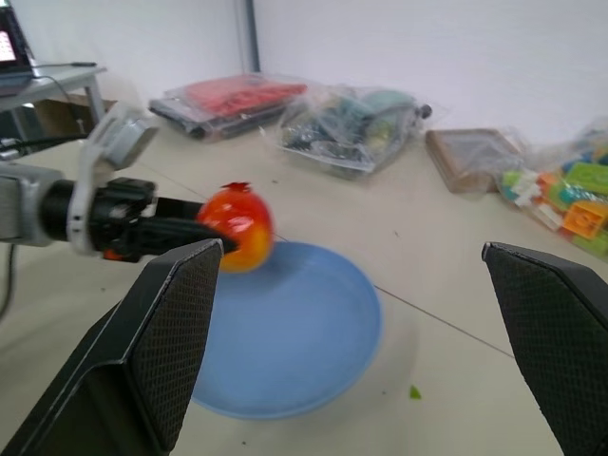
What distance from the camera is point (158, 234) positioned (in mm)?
306

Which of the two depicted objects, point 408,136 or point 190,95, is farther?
point 190,95

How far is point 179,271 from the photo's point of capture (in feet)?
0.242

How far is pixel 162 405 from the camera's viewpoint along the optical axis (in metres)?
0.067

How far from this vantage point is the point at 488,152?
58.8 centimetres

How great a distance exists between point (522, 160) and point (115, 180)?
1.662ft

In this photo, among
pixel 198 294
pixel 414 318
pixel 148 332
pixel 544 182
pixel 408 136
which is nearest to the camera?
pixel 148 332

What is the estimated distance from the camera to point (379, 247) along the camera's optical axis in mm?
444

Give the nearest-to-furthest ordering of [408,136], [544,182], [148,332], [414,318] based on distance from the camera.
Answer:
[148,332], [414,318], [544,182], [408,136]

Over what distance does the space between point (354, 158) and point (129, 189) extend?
1.100 ft

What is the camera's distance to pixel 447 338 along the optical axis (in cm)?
33.0

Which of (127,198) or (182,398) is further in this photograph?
(127,198)

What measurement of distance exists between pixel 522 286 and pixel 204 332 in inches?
2.93

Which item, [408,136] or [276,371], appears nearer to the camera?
[276,371]

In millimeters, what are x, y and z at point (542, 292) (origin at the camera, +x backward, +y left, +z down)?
(-77, -50, 14)

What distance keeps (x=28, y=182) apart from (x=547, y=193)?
21.31 inches

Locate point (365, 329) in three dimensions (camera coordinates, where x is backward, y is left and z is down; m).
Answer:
(-0.331, -0.058, 0.090)

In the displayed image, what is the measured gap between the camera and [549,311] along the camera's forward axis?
7.5cm

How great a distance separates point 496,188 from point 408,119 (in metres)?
0.202

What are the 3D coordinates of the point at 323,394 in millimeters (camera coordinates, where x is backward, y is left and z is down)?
(-275, -18, 123)

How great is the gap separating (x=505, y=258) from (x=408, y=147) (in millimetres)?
625

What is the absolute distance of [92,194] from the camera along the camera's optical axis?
29.1 cm

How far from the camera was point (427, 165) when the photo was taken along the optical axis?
0.627 metres
